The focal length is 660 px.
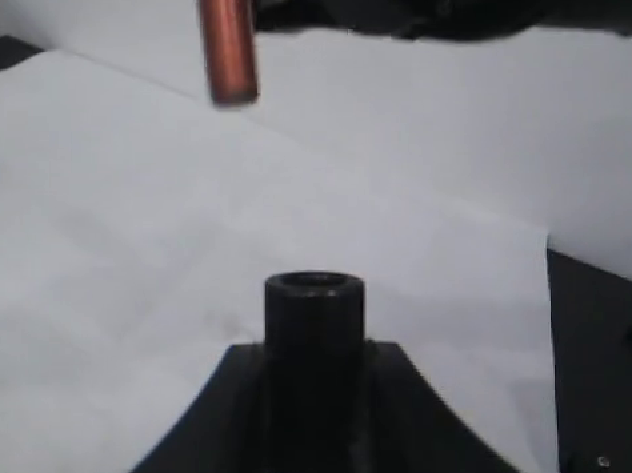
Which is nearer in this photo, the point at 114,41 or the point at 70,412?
the point at 70,412

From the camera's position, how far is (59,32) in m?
0.700

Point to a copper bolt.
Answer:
[223, 11]

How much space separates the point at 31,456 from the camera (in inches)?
13.37

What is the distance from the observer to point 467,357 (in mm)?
492

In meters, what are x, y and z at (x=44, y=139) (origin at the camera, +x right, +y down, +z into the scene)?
(-0.230, -0.083, 0.555)

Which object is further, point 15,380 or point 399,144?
point 399,144

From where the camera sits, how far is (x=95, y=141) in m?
0.575

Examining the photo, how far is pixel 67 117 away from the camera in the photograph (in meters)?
0.591

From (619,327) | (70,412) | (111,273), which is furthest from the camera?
(619,327)

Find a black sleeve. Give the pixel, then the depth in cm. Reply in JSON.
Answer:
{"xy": [315, 377], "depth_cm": 10.7}

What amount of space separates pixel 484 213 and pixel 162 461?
62.3 cm

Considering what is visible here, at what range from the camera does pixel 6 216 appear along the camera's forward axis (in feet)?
1.540

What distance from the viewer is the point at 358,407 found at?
111 millimetres

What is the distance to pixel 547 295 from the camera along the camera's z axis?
0.587 meters

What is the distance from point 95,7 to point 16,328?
401 mm

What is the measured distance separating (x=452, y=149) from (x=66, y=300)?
1.277ft

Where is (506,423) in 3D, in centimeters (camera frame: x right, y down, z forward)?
(12.7, 12.5, 45.1)

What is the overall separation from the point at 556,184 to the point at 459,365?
244mm
